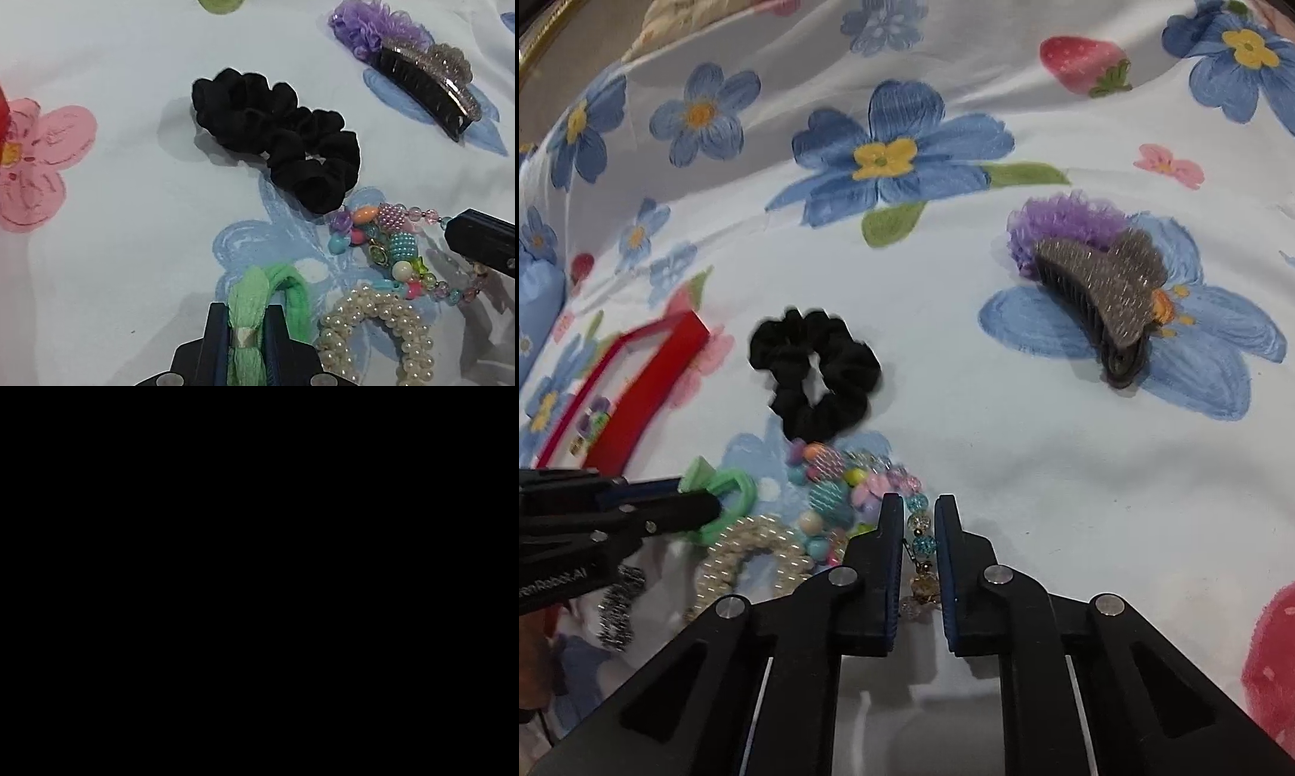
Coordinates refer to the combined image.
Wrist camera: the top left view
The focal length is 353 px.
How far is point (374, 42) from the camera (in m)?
0.230
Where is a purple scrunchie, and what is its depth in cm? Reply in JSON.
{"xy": [368, 22], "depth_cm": 23.2}
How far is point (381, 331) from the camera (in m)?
0.145
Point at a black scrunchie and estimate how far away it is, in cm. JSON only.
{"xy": [277, 136], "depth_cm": 15.5}
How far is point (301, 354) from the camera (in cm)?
9.2
